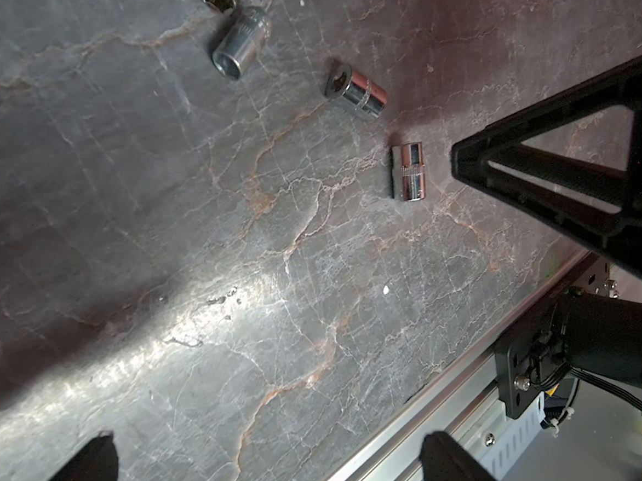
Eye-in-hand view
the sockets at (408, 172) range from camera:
0.213 m
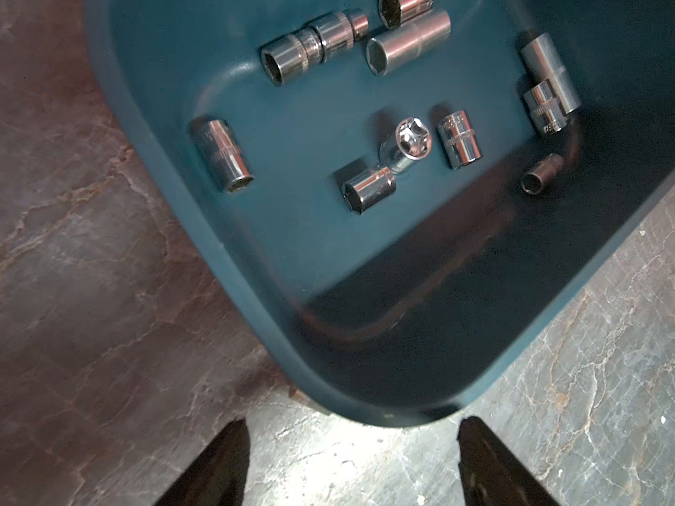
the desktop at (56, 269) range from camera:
0.128 m
